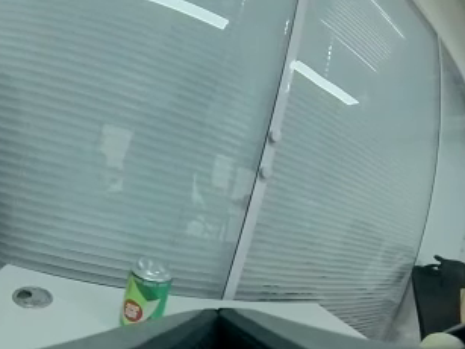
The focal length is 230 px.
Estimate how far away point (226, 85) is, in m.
0.52
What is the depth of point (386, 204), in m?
0.81
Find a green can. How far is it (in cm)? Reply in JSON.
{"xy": [150, 281], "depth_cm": 29.5}
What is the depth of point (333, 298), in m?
0.76
